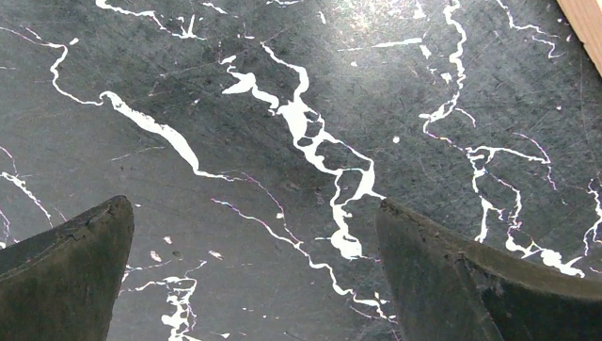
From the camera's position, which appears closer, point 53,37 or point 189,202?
point 53,37

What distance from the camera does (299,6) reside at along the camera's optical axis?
0.145m

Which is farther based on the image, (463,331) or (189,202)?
(189,202)

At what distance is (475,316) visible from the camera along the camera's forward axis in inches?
3.39

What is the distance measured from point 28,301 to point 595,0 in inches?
7.32

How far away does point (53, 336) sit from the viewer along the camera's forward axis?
0.088 metres

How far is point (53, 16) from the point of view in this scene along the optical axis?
0.132 meters

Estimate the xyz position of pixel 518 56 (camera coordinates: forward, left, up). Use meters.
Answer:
(0.169, -0.086, 0.045)

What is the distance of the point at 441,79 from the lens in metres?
0.168

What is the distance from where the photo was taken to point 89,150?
0.519 feet

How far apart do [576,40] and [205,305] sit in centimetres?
20.3

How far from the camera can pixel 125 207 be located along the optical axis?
13.8 centimetres

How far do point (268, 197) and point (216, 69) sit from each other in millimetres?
62

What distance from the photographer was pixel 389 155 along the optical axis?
18.2 centimetres

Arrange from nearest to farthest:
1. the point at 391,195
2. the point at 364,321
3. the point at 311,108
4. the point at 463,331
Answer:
the point at 463,331
the point at 311,108
the point at 391,195
the point at 364,321

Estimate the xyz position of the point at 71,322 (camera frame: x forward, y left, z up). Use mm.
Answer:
(97, 57, -38)

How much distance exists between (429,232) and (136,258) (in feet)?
0.453

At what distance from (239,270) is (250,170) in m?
0.056

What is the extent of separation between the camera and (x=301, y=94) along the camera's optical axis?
0.530 feet

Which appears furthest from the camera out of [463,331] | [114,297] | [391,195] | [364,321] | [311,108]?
[364,321]

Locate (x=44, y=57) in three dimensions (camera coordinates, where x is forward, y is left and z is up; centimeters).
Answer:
(13.8, 9.4, 4.1)

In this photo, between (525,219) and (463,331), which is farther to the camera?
(525,219)

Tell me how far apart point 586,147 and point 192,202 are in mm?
179
